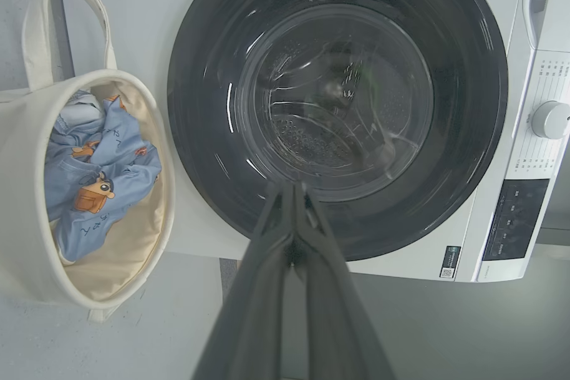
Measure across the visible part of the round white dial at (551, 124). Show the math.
Physical span ≈ 5.3 cm
Opposite edges: (548, 138), (557, 101)
Apparent span = √((557 - 548)² + (138 - 101)²) = 38 px
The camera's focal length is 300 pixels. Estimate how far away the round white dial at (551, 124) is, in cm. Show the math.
Distance from the camera = focal length × physical span / apparent span = 300 × 5.3 / 38 = 41.8 cm
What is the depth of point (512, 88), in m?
0.443
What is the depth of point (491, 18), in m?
0.398
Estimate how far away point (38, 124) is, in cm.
29.6
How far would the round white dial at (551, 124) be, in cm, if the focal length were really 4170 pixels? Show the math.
Distance from the camera = focal length × physical span / apparent span = 4170 × 5.3 / 38 = 581.6 cm
